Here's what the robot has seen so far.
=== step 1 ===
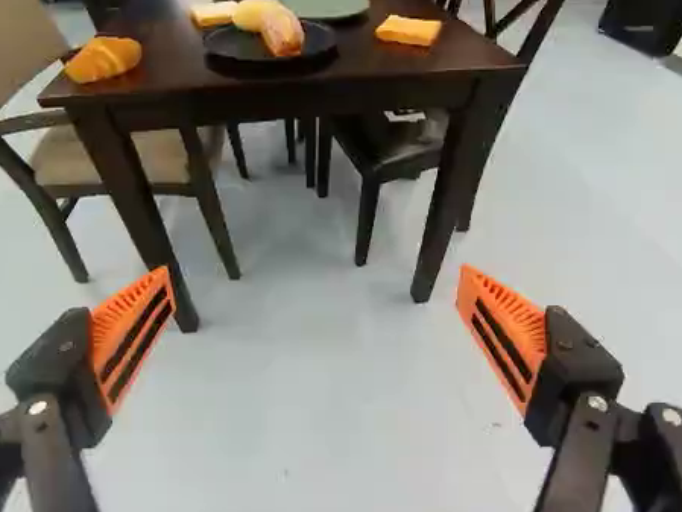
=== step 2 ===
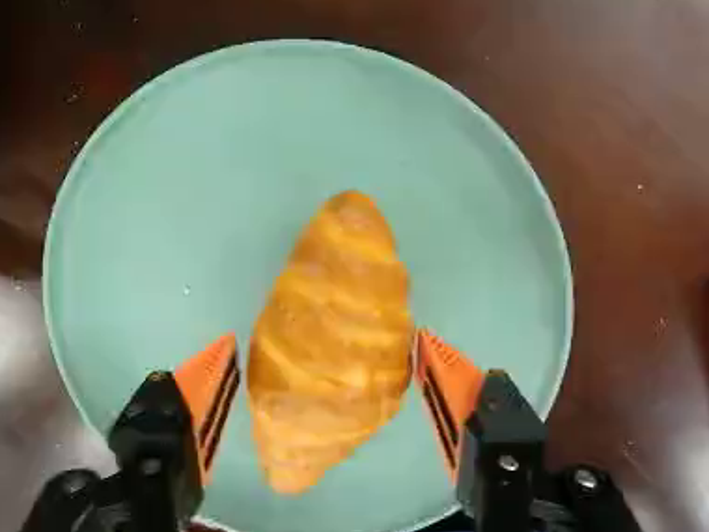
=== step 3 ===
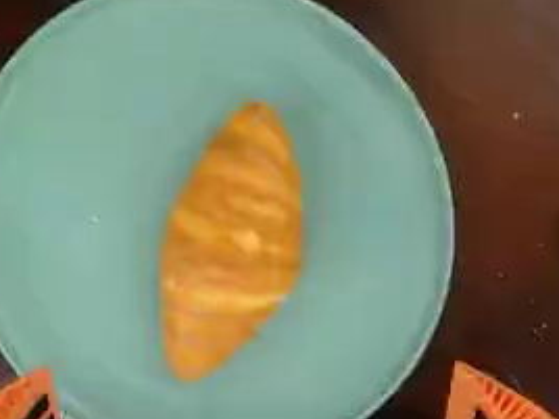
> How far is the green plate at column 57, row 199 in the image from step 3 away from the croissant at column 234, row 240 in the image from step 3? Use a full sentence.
Measured in 3D, the distance from the green plate at column 57, row 199 in the image from step 3 to the croissant at column 234, row 240 in the image from step 3 is 101 millimetres.
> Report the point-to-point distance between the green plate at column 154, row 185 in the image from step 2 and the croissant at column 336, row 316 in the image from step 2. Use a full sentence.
The distance separating the green plate at column 154, row 185 in the image from step 2 and the croissant at column 336, row 316 in the image from step 2 is roughly 111 millimetres.
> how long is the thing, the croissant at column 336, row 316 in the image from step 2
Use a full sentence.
The longest visible dimension of the croissant at column 336, row 316 in the image from step 2 is 123 millimetres.
